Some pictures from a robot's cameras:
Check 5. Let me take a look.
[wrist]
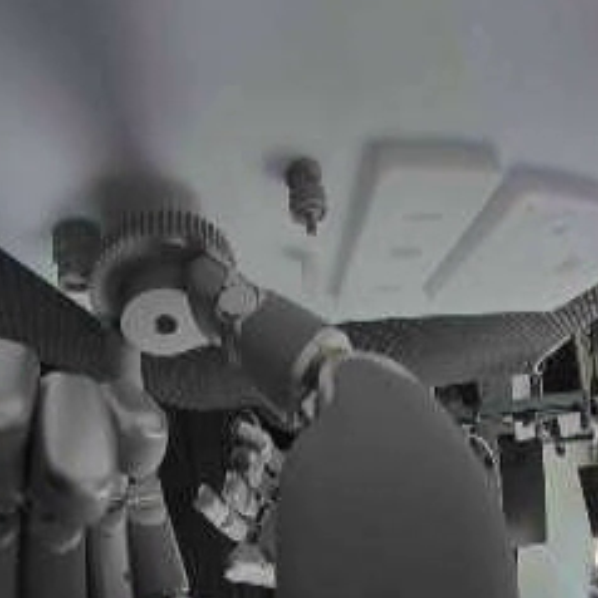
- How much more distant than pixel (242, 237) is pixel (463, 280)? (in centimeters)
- 6.2cm.
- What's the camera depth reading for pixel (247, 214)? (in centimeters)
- 14.6cm.
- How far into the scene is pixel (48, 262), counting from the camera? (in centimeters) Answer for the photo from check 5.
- 13.6cm.
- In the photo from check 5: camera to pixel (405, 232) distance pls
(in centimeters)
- 16.0cm.
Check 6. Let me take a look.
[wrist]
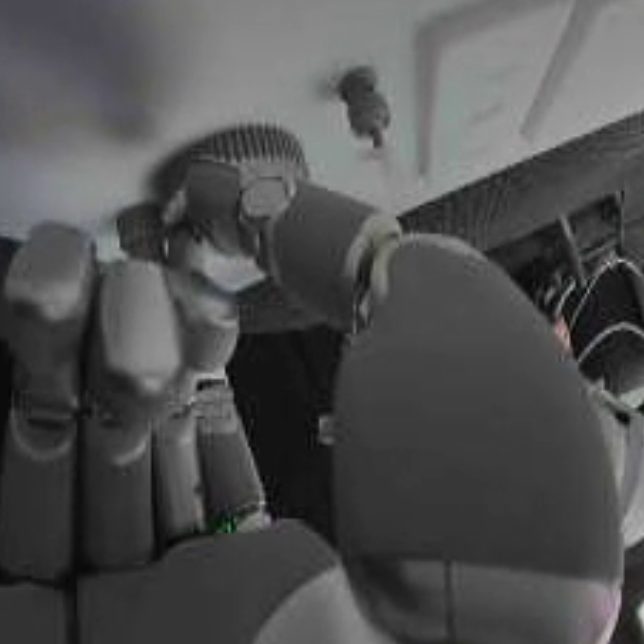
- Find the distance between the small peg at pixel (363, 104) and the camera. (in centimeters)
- 11.4cm.
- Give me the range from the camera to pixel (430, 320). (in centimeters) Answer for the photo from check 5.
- 30.4cm.
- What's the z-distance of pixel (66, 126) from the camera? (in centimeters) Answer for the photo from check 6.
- 8.6cm.
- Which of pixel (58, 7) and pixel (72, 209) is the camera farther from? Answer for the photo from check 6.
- Pixel (72, 209).
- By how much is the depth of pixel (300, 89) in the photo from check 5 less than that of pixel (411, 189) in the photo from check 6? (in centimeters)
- 13.3cm.
